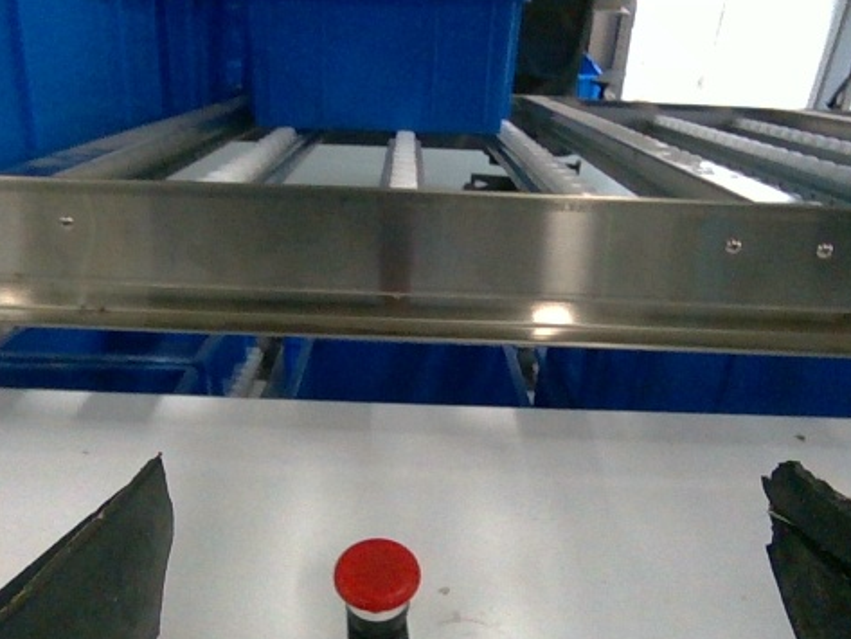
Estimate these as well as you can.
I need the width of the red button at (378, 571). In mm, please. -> 36 mm
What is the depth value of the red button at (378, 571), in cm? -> 31 cm
